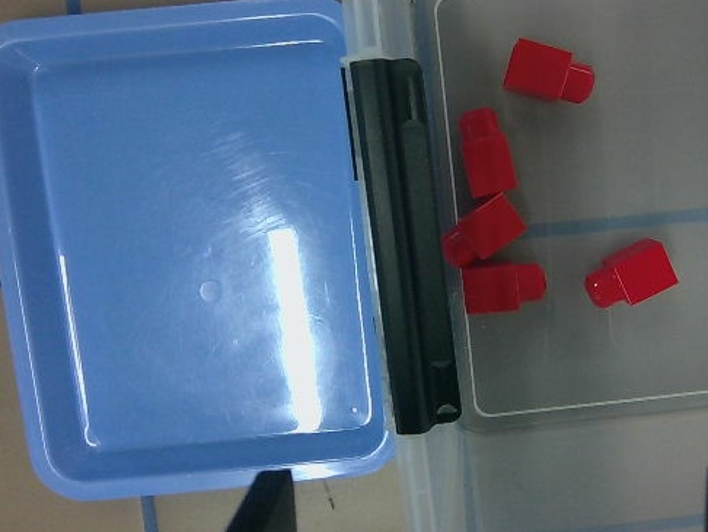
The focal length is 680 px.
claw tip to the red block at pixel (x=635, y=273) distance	0.327 metres.
